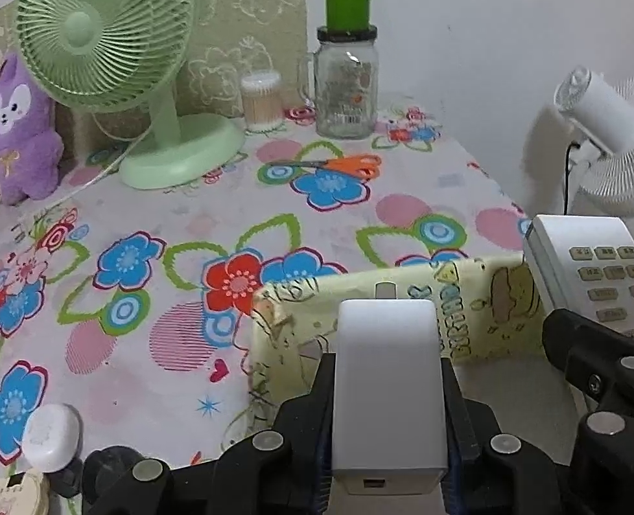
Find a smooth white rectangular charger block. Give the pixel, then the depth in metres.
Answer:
(387, 394), 0.084 metres

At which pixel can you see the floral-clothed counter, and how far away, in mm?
[131, 303], 314 mm

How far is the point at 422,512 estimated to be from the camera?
172 millimetres

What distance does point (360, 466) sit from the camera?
73 millimetres

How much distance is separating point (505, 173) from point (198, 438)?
757mm

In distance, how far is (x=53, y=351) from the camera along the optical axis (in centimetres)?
28.1

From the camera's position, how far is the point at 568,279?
0.359 feet

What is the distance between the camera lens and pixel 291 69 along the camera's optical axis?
54.9 cm

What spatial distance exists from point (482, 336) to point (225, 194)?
305mm

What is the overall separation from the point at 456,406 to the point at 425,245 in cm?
26.6

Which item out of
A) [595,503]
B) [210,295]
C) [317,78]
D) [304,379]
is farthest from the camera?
[317,78]

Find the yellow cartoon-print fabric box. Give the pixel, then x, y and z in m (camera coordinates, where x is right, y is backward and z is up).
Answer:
[461, 303], at (0.073, -0.191, -0.023)

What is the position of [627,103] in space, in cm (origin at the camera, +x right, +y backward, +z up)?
(50.3, -47.6, 26.6)

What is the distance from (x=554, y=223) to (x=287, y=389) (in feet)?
0.430

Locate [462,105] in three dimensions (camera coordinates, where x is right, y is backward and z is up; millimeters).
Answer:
(249, -634, 271)

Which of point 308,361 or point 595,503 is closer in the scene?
point 595,503

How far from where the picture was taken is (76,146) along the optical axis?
0.546 meters

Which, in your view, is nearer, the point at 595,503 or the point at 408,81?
the point at 595,503

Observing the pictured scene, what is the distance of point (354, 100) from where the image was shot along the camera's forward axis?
17.73 inches

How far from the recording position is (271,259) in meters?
0.339
